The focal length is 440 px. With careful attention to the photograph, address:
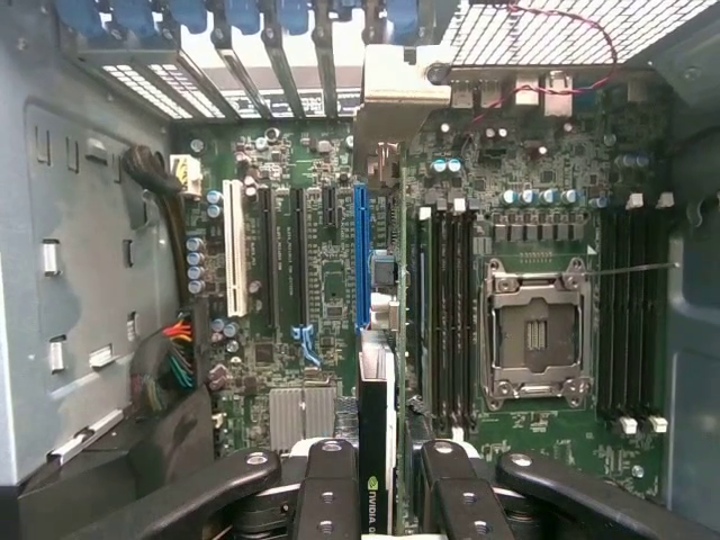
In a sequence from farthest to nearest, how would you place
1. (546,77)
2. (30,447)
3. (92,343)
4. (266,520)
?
(546,77) > (92,343) > (30,447) > (266,520)

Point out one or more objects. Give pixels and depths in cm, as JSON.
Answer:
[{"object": "gpu", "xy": [376, 500], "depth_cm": 12.3}, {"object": "green motherboard", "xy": [305, 281], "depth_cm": 28.9}, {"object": "bare CPU socket", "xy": [537, 333], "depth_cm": 29.7}]

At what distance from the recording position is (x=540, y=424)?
0.303 metres

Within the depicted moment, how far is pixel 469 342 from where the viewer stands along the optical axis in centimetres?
29.4

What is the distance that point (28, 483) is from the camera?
0.154 meters

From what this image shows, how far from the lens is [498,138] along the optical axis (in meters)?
0.287

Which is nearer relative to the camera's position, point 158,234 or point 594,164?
point 158,234

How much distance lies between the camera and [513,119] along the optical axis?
11.21 inches

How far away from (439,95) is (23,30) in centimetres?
15.4

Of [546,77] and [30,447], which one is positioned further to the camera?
[546,77]

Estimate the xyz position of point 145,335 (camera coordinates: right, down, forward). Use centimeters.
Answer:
(-12.0, 3.4, 24.8)

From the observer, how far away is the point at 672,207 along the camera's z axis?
287mm

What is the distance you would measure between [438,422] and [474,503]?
0.723ft

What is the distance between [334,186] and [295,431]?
0.537 ft

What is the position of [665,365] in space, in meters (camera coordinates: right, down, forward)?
(0.210, 0.062, 0.300)

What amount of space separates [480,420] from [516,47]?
22.9cm

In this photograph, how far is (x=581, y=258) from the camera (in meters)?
0.295

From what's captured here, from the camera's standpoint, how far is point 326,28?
0.578ft
